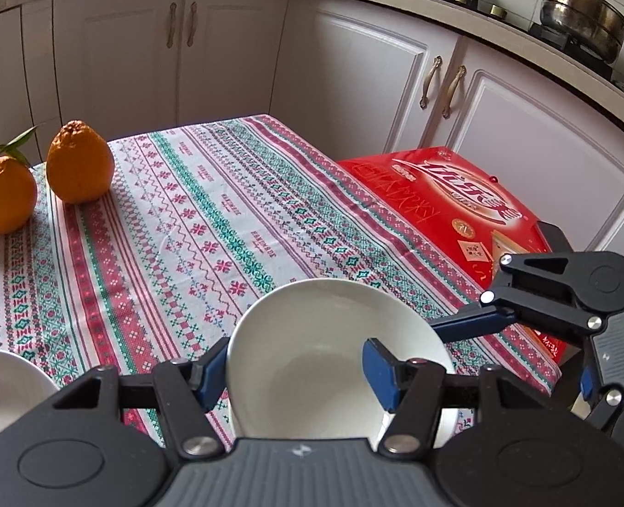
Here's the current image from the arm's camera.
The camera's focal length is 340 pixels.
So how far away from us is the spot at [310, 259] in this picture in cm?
33.7 centimeters
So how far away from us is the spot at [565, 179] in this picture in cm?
58.3 centimeters
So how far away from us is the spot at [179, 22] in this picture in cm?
78.1 centimeters
